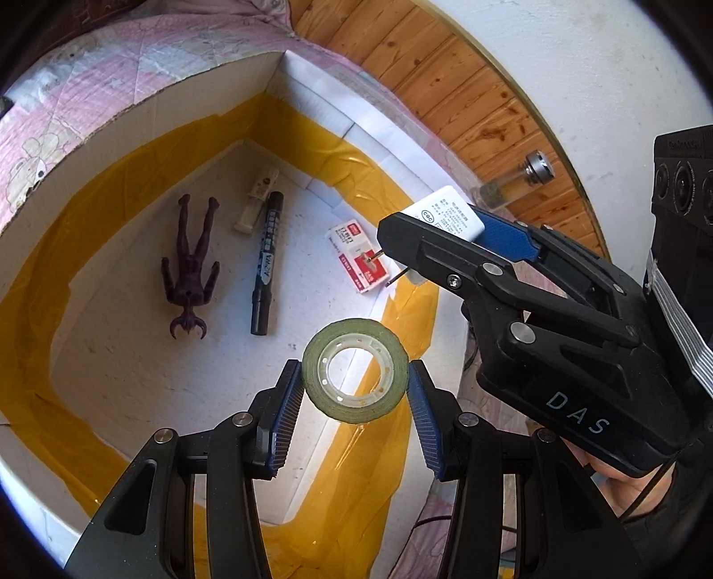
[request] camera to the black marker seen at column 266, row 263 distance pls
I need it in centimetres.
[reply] Looks like 21.4 cm.
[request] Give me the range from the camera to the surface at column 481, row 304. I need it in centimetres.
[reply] The depth is 7.4 cm.
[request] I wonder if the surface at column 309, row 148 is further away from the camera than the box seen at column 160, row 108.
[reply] yes
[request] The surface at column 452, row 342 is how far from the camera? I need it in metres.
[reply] Its depth is about 0.162 m.
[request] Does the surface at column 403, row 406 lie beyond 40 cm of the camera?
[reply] no
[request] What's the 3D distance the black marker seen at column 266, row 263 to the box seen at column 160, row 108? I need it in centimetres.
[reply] Looks like 14.6 cm.
